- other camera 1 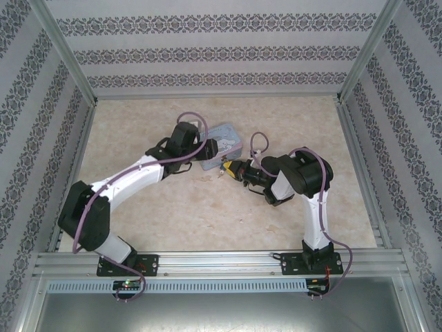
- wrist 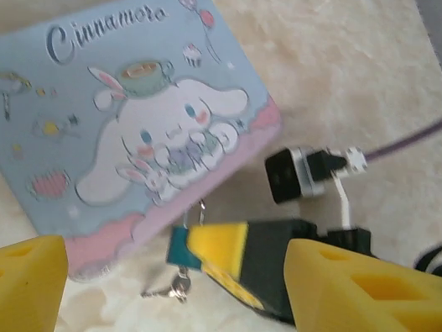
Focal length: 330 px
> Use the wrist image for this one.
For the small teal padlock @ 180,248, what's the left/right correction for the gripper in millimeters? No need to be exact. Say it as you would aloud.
right: three millimetres
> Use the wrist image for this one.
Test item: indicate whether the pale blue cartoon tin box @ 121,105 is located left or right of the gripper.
left
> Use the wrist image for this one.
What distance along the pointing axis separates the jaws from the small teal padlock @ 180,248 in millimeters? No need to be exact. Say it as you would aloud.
ninety millimetres
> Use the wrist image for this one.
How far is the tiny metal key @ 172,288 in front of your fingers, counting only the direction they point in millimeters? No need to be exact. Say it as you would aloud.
one hundred millimetres
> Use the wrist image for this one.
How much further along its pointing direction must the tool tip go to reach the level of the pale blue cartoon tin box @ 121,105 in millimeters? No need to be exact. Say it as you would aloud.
one hundred two millimetres
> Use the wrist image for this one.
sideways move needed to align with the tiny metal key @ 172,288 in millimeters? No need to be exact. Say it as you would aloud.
left: two millimetres
